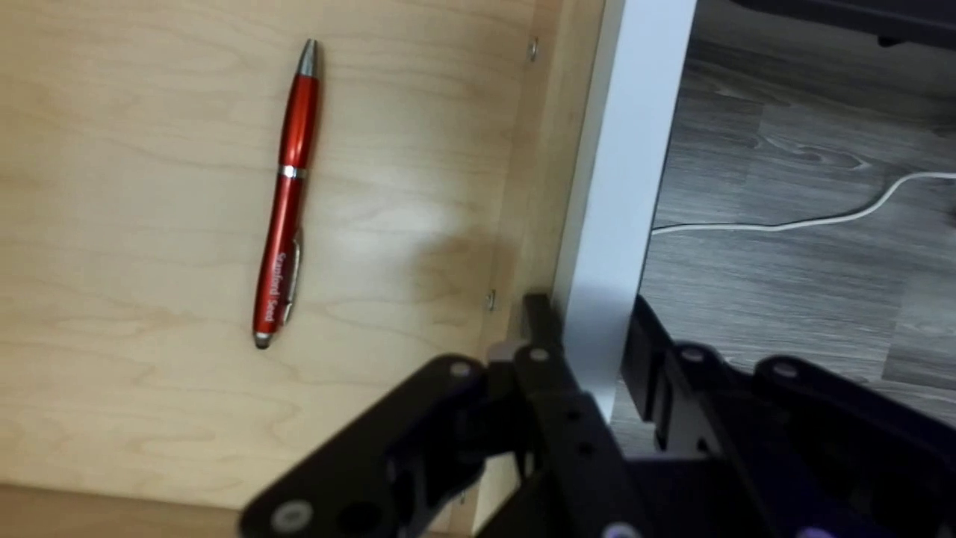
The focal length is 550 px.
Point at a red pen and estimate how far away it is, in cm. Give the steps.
Location: (284, 241)
Endpoints: (267, 346), (316, 42)
Apparent size = √((316 − 267)² + (346 − 42)²) = 308 px
Physical size ≈ 13.5 cm
Distance from the camera = focal length × physical size ÷ apparent size = 550 × 13.5 ÷ 308 = 24.1 cm
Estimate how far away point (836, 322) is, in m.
1.054
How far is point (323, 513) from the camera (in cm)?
8.1
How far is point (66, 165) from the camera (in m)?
0.235
